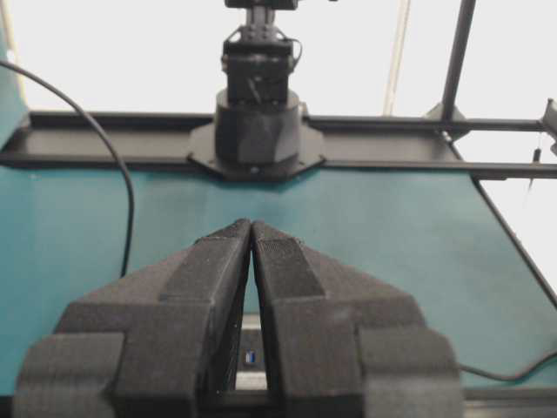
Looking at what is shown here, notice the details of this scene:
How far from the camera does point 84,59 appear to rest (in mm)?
1213

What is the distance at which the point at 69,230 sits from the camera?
63.3 centimetres

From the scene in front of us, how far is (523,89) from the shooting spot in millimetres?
1156

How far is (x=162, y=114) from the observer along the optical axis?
2.937 ft

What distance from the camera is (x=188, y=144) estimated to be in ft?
2.721

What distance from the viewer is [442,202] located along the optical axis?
704 mm

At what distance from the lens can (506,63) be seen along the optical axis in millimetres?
1142

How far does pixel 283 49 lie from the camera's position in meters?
0.662

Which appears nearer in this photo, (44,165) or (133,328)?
(133,328)

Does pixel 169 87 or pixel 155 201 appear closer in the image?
pixel 155 201

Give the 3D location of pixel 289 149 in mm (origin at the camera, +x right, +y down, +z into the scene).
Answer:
(28, -76, 754)

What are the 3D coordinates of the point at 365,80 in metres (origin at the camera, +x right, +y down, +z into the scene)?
(0.217, -0.280, 1.241)

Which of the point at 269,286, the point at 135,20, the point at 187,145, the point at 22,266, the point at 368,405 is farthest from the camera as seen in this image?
the point at 135,20

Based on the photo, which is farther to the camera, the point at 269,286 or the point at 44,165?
the point at 44,165

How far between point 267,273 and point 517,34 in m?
1.230

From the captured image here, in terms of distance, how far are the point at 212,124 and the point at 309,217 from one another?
0.879 ft

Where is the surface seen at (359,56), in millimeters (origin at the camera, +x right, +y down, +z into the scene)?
(198, -324, 1199)

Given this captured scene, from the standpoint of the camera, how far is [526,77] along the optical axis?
1171 mm

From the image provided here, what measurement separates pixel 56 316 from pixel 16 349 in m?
0.048

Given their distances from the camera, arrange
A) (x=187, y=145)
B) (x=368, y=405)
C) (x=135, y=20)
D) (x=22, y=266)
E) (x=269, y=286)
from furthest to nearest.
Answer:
(x=135, y=20), (x=187, y=145), (x=22, y=266), (x=269, y=286), (x=368, y=405)

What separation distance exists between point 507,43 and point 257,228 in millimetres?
1175

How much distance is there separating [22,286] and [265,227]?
1.629 feet

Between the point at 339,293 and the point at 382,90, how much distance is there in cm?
123.6
